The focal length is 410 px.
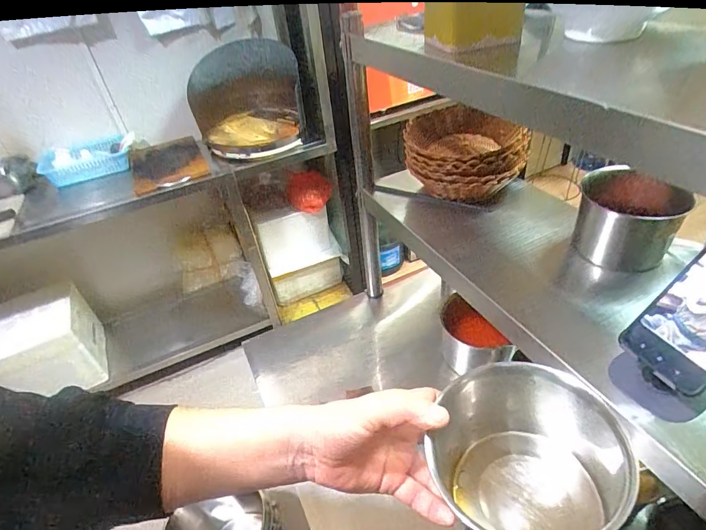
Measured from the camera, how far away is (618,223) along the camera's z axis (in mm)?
553

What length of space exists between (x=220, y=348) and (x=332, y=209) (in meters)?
0.838

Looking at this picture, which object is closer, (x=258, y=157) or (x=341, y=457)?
(x=341, y=457)

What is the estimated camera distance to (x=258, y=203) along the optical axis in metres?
1.778

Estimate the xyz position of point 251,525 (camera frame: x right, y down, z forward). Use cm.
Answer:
(-33.0, 84.6, 133.7)

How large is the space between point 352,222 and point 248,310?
66.4 centimetres

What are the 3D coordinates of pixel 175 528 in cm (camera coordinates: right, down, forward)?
(-44.7, 66.2, 103.6)

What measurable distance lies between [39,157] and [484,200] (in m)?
1.626

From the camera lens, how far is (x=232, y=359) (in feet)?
6.620

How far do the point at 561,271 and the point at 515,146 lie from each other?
210 millimetres

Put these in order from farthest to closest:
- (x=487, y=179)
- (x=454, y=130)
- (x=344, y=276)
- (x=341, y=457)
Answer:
(x=344, y=276)
(x=454, y=130)
(x=487, y=179)
(x=341, y=457)

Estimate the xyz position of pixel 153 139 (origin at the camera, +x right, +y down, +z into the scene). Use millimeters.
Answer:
(-819, -516, 1686)

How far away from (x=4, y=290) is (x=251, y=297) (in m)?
0.969

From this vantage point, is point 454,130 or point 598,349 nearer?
point 598,349

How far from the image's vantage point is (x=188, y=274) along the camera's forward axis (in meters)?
2.055

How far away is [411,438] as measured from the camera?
0.387 meters

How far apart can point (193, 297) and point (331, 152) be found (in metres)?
1.097

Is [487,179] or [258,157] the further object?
[258,157]

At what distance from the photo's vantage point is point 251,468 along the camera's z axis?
1.154ft

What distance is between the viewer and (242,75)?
4.855 feet

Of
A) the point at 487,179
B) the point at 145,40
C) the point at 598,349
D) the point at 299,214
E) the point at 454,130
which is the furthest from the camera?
the point at 299,214

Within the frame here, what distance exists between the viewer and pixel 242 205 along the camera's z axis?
68.16 inches

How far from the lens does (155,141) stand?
1.679 meters
